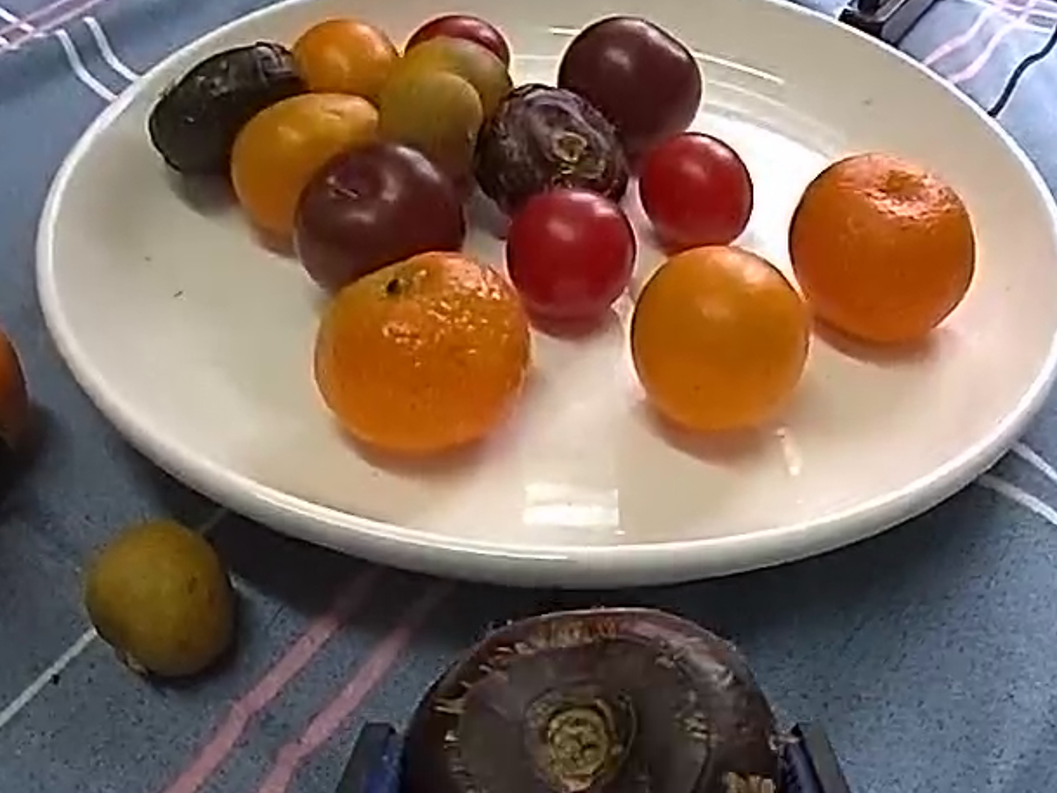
(1) Is the orange at (420, 354) broader than 3 centimeters?
1. No
2. Yes
Solution: 2
(2) Would the robot find the smooth red fruit at (566, 252) narrow enough for its fingers, which open to 6 centimeters?
1. No
2. Yes
Solution: 2
(3) Direction in the image for moving the dark purple round fruit at (382, 205) to the orange at (420, 354)? Pick up or down.
1. up
2. down
Solution: 2
(4) If the robot picked up the wide white plate at (179, 323), which horizontal direction would it need to carry it to reach the dark purple round fruit at (382, 205)?
1. left
2. right
Solution: 2
(5) In the picture, would the dark purple round fruit at (382, 205) be moved right or left to get to the smooth red fruit at (566, 252)?
1. left
2. right
Solution: 2
(6) Left or right: which way does the orange at (420, 354) travel to reach the wide white plate at (179, 323) in this shot?
1. left
2. right
Solution: 1
